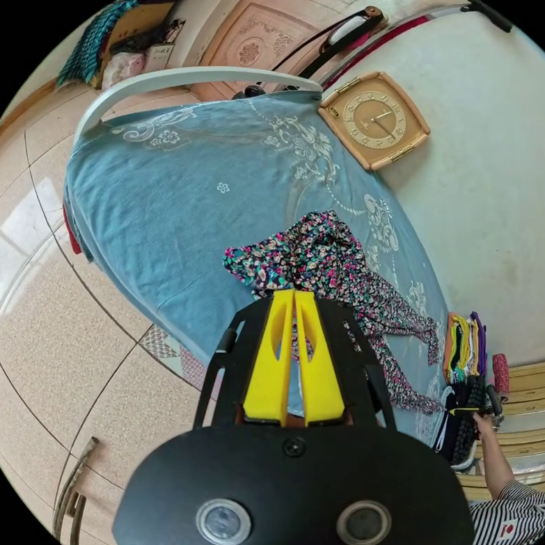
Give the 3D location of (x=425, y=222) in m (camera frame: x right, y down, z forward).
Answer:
(0.923, -0.343, 0.962)

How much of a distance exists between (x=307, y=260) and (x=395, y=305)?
441 millimetres

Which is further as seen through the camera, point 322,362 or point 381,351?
point 381,351

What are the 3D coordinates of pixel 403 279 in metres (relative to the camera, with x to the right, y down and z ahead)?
(0.571, 0.016, 0.741)

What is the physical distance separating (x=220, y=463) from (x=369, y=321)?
51.5 cm

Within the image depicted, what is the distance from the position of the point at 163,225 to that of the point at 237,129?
36.8 cm

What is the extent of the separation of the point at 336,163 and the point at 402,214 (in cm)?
56.9

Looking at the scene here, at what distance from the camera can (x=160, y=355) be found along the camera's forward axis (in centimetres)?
76.6

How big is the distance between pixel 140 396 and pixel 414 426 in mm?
1201

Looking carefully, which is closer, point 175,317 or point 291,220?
point 175,317

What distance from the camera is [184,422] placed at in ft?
2.301

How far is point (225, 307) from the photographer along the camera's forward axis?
1.067 ft

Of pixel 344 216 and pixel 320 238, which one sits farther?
pixel 344 216

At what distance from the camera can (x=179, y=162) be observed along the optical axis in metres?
0.364

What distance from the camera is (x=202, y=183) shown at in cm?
38.0

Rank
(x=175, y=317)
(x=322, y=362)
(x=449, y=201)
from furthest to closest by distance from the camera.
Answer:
(x=449, y=201) → (x=175, y=317) → (x=322, y=362)

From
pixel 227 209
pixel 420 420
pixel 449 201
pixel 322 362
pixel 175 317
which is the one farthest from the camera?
pixel 449 201

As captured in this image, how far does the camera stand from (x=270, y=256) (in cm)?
37.4

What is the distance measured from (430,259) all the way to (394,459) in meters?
1.459

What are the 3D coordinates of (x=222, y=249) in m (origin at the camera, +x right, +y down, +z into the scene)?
(-0.093, -0.043, 0.359)

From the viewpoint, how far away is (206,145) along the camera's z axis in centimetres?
41.1

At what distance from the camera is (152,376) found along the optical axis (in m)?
0.718

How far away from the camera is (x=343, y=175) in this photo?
0.707 m
